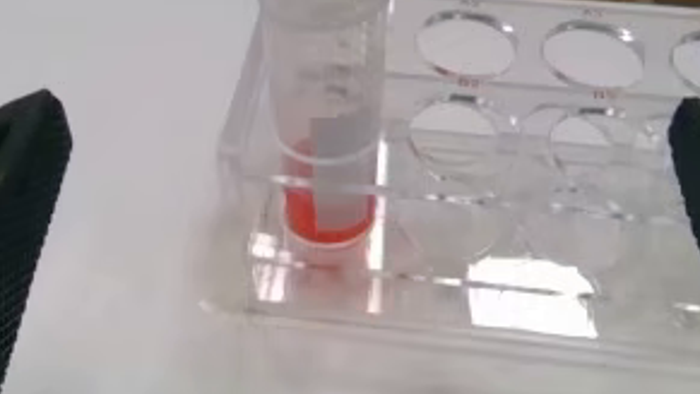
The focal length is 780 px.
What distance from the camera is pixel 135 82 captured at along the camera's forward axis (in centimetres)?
31.3

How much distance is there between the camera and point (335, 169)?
198mm

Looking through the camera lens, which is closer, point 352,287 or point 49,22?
point 352,287

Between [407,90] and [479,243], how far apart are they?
0.06 m

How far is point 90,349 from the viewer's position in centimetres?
24.1

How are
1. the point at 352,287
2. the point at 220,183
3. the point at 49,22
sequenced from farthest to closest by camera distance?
the point at 49,22 → the point at 220,183 → the point at 352,287

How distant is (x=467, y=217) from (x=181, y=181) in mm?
103

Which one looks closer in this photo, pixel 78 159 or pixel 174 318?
pixel 174 318

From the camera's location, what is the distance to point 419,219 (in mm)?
265

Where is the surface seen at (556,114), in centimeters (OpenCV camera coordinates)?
(5.7, -2.3, 22.0)

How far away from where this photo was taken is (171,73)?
31.8 centimetres

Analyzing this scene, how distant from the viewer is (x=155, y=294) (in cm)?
25.3

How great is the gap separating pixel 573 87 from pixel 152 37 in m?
0.19

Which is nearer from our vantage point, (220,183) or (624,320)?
(624,320)

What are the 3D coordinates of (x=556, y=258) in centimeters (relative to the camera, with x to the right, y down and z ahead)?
(6.7, 2.0, 25.9)

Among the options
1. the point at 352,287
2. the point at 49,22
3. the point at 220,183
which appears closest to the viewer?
the point at 352,287

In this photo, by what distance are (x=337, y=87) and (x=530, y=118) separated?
0.224 feet

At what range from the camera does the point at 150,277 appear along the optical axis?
0.844ft

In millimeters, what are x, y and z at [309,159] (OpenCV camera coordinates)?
(-11, -10, 196)

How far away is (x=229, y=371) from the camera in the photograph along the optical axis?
0.778ft

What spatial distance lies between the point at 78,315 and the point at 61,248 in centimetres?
2.8

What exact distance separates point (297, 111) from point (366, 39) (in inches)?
1.07

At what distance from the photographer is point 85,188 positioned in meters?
0.28
